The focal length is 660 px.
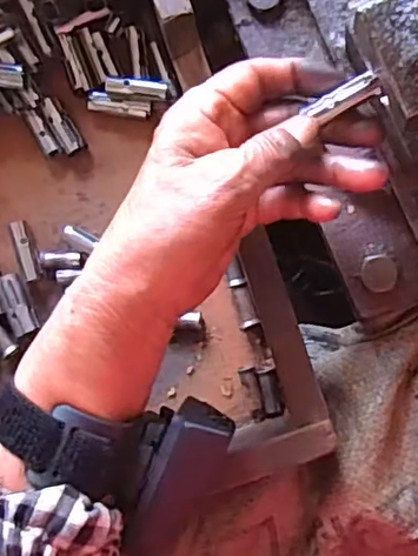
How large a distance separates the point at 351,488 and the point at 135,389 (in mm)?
139

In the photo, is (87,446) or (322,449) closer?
(87,446)

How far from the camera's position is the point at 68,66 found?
39.4 cm

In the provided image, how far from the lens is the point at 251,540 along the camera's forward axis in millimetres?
391

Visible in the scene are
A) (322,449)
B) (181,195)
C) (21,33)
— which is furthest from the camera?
(21,33)

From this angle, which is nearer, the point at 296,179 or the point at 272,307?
the point at 296,179

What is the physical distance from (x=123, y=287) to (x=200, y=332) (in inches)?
4.97

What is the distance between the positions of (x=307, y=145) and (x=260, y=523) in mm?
225

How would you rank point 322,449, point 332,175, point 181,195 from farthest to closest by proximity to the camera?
point 322,449 > point 332,175 > point 181,195

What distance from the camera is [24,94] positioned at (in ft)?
1.271

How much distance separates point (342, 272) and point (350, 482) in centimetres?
11.2

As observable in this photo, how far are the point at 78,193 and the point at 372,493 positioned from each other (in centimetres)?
24.1

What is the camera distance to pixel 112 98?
0.389m

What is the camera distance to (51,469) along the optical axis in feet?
0.912

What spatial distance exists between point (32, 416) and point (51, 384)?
0.015m

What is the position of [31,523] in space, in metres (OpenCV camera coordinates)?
(-0.069, 0.096, 0.267)

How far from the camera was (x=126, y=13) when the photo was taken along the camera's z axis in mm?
387

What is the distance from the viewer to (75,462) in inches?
10.95

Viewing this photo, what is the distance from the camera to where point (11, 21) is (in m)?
0.381

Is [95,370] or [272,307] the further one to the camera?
[272,307]

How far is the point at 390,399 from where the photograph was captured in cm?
35.9

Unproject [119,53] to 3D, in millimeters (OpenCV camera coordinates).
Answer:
(-54, -137, 392)

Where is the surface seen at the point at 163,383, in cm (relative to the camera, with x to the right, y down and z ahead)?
(-2.7, 6.2, 39.7)
